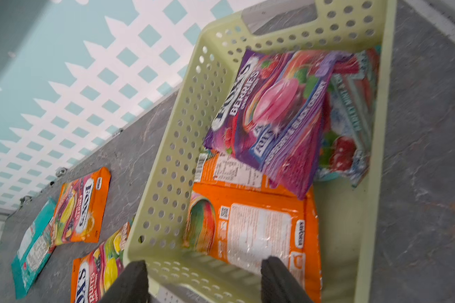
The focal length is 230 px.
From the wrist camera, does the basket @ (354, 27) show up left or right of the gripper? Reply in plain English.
Looks like right.
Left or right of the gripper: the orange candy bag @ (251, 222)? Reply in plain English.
It's right for the orange candy bag @ (251, 222).
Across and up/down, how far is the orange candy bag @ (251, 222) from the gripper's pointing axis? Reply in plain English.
It's 0.046 metres right and 0.078 metres down.
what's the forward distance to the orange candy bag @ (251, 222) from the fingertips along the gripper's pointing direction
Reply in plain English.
Roughly 0.113 metres ahead of the tips.
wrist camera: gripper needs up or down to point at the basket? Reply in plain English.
Up from the camera's view.
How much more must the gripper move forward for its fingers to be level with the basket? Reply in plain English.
Approximately 0.200 metres.
